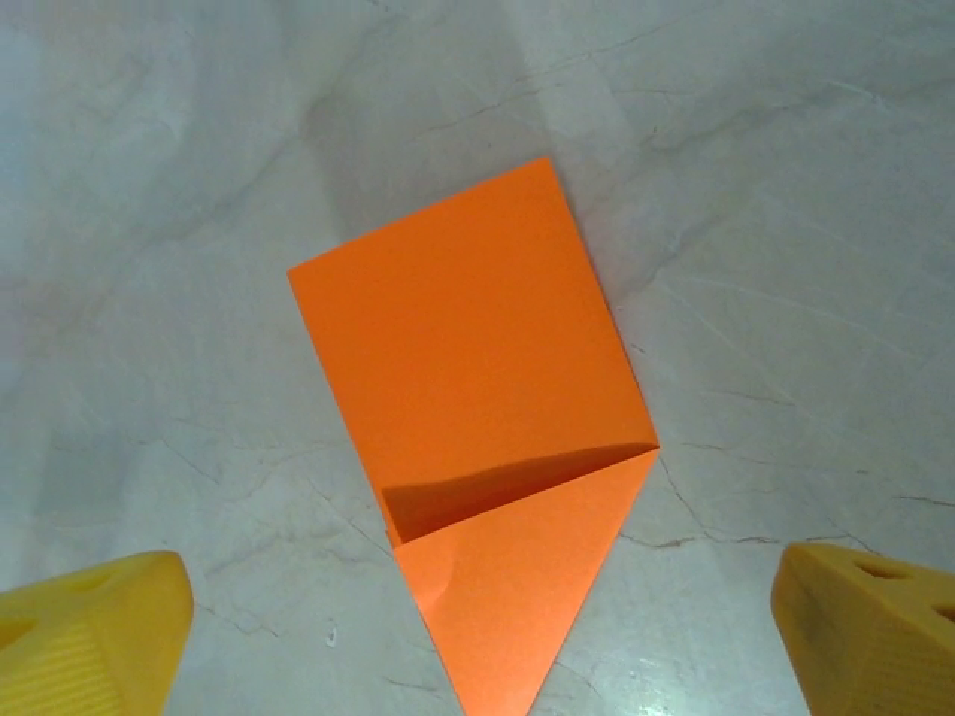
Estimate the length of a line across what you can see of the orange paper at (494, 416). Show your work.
True span ~ 14.2 cm
Edge pixels: (416, 213), (573, 618)
Span in pixels = sqrt((573 - 416)**2 + (618 - 213)**2) = 434 px
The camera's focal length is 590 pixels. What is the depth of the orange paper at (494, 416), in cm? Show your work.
Distance = focal length * true span / span in pixels = 590 * 14.2 / 434 = 19.3 cm
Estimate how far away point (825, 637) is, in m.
0.08
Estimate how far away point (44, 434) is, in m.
0.42
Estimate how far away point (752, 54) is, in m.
0.17
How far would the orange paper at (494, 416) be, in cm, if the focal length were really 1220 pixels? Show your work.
Distance = focal length * true span / span in pixels = 1220 * 14.2 / 434 = 39.9 cm
